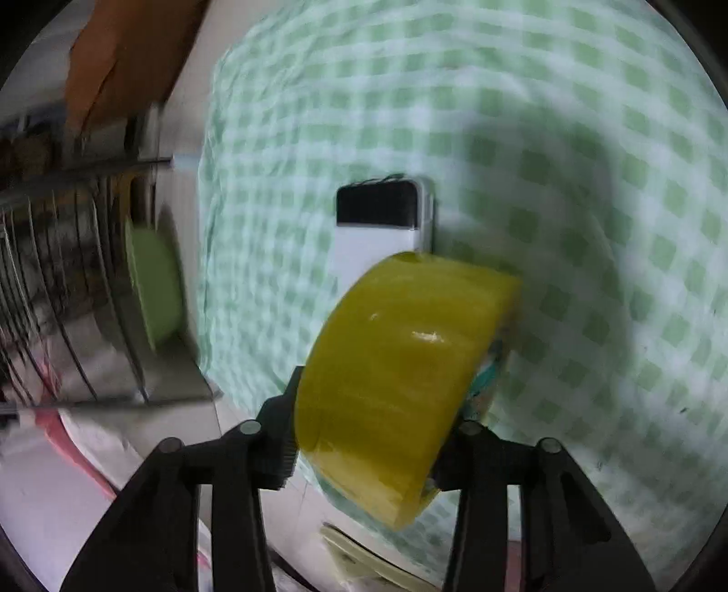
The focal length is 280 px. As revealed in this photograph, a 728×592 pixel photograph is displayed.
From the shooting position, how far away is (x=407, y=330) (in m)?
0.077

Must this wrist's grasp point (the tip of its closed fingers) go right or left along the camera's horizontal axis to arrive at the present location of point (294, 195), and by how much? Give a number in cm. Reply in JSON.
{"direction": "left", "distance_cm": 5.5}

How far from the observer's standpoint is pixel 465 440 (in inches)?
2.95

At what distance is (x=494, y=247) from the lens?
0.442 ft

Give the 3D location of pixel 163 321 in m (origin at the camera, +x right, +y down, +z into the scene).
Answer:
(-0.380, 0.034, 0.441)

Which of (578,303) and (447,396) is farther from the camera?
(578,303)

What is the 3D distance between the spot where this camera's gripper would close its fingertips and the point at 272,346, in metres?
0.193

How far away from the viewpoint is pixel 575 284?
0.378 ft

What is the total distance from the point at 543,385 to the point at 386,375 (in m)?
0.128

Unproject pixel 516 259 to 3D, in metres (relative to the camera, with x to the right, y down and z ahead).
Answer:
(0.082, -0.024, 0.130)

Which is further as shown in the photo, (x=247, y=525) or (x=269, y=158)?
(x=269, y=158)

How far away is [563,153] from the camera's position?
9.6cm

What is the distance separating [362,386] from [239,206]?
0.840ft

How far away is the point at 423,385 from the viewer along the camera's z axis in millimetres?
69

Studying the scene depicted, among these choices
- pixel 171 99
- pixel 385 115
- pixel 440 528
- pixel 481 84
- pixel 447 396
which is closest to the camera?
pixel 447 396

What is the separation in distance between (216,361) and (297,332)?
234mm

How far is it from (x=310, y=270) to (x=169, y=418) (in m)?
0.572

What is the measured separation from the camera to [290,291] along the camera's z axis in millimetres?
246

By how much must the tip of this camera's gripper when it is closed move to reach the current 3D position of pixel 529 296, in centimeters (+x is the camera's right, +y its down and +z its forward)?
(9.0, -4.1, 0.3)

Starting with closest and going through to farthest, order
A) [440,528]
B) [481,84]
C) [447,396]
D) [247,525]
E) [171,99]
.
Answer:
1. [247,525]
2. [447,396]
3. [481,84]
4. [440,528]
5. [171,99]

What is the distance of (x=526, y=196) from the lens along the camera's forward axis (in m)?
0.116

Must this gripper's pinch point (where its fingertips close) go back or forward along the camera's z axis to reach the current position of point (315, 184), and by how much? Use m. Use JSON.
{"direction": "forward", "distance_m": 0.064}

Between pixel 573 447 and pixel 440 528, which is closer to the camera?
pixel 573 447

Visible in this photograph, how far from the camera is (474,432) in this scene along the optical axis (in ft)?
0.250

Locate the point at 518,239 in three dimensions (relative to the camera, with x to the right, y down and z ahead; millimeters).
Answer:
(82, -34, 126)

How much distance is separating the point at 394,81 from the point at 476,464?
0.631 ft

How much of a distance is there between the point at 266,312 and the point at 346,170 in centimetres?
17.1
